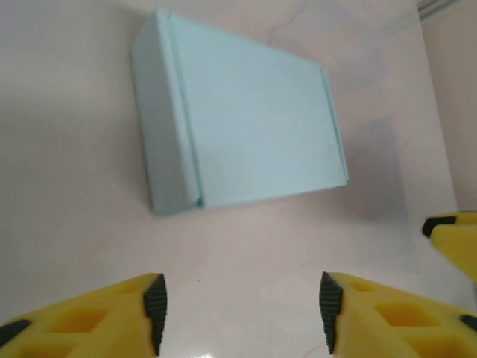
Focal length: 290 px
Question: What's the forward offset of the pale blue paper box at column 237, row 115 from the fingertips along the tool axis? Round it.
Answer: About 10 cm, forward only.

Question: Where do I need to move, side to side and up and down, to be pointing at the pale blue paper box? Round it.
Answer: Just 0 cm to the left and 3 cm up.

